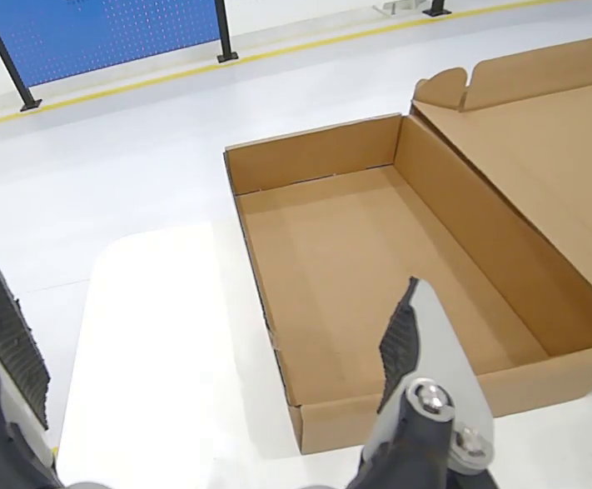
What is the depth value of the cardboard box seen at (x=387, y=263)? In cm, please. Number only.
41.9

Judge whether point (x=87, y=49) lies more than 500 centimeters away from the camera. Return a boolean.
False

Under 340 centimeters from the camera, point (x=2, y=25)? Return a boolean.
True

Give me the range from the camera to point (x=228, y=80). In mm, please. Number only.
2508

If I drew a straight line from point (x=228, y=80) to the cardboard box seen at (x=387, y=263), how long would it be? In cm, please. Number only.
239.1

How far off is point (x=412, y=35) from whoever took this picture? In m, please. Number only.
2.733

